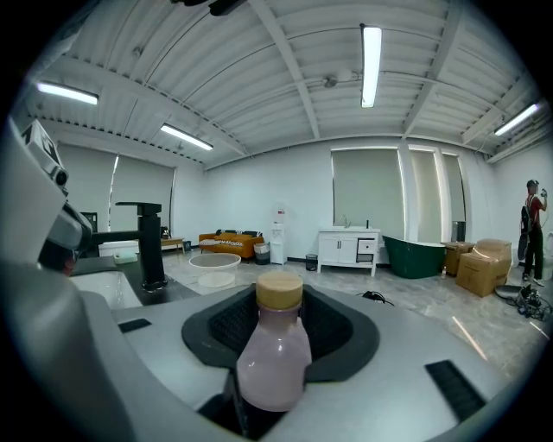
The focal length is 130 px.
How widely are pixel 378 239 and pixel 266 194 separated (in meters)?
2.76

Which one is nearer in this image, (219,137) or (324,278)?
(324,278)

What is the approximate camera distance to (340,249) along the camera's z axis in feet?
6.82

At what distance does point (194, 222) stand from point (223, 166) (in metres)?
2.07

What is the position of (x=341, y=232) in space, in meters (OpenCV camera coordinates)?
(1.085, 0.185, 2.060)

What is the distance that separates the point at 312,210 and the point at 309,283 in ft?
5.12

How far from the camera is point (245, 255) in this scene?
9.008 feet

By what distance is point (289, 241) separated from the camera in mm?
2996

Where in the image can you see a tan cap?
(278, 291)

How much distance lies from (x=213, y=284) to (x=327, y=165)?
9.926ft

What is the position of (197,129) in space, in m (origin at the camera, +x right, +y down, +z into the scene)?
(-1.761, -2.047, 2.242)

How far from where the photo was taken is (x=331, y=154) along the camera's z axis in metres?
2.64

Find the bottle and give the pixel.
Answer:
[275, 349]

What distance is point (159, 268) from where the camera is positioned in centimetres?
21.8

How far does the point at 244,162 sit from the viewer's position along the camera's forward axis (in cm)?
349.8

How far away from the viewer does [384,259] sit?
211.2cm

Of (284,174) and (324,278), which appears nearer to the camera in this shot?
(324,278)

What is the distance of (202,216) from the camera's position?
13.618 feet

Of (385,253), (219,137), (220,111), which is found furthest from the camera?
(219,137)
